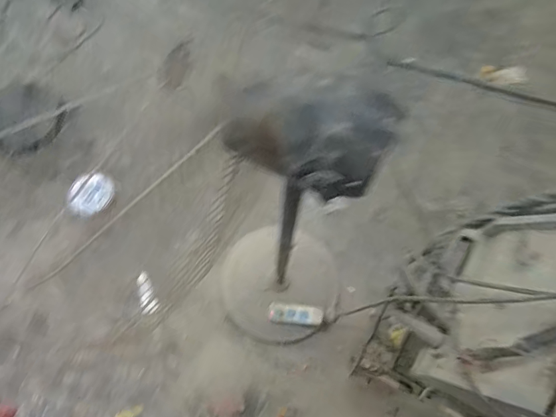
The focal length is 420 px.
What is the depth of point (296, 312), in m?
1.401
